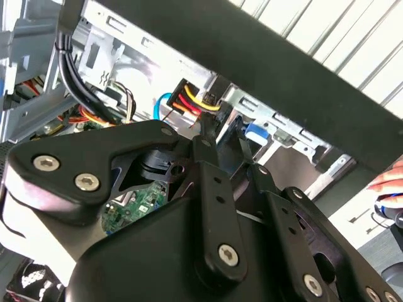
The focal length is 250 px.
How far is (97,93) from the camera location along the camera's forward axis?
0.331 m

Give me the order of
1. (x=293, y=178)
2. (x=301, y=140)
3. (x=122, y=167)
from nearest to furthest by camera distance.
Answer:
(x=122, y=167)
(x=301, y=140)
(x=293, y=178)

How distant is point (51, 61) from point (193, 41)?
13.9 centimetres

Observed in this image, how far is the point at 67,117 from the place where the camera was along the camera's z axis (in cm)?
30.0

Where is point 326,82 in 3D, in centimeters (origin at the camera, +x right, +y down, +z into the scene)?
(7.2, -3.9, 14.3)

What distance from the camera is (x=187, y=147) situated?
117 millimetres

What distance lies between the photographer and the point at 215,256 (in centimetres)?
6.2

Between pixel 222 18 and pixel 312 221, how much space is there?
4.34 inches

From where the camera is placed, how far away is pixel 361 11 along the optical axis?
272 millimetres

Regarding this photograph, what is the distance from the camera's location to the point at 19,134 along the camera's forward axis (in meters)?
0.214

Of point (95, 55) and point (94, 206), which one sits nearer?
point (94, 206)

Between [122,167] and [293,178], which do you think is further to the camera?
[293,178]

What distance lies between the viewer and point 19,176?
6.3 centimetres

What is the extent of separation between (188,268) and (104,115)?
0.219 meters

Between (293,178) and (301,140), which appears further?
(293,178)

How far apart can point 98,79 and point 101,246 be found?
0.249 m

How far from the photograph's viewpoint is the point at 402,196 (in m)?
0.338

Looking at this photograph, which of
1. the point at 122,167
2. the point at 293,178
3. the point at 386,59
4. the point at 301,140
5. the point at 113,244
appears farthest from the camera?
the point at 386,59

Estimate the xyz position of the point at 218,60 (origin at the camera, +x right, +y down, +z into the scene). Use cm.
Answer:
(1.0, -5.1, 14.2)

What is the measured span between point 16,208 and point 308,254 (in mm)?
87

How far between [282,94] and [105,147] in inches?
4.25

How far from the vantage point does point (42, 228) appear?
6.4 centimetres

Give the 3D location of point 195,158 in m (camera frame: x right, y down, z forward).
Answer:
(-0.003, 0.004, 0.106)
